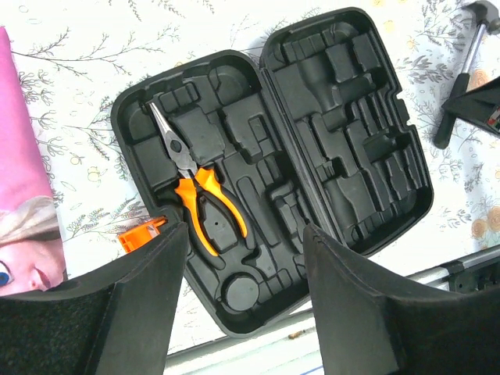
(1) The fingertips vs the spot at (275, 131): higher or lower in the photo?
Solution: Lower.
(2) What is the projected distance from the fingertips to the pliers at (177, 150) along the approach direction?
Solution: 12.5 centimetres.
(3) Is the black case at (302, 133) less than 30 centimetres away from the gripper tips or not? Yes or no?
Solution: Yes.
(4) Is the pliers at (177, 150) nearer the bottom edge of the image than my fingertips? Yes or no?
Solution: No.
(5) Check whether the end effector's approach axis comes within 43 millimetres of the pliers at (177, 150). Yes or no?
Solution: No.
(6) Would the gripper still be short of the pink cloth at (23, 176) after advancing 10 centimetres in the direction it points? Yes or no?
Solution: No.
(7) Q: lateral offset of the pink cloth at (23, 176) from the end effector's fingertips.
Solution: 17.1 centimetres left.
